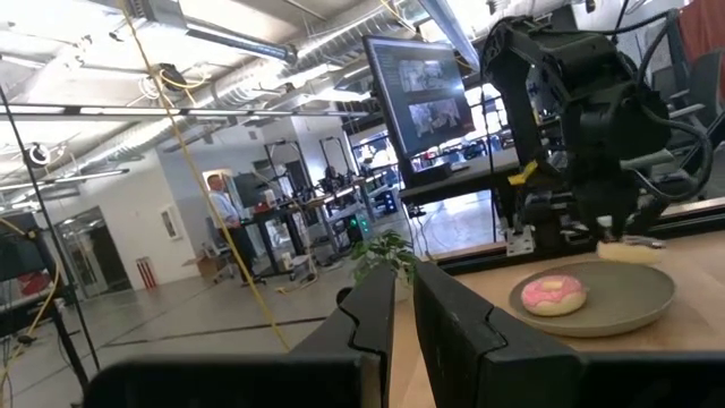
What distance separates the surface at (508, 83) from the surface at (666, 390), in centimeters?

About 71 cm.

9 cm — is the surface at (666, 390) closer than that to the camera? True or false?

True

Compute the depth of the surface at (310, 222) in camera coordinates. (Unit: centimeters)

That's 489 cm.

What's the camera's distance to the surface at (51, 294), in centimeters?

201 cm from the camera.

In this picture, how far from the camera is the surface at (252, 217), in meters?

The depth is 4.75 m.

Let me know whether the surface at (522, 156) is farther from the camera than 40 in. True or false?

False

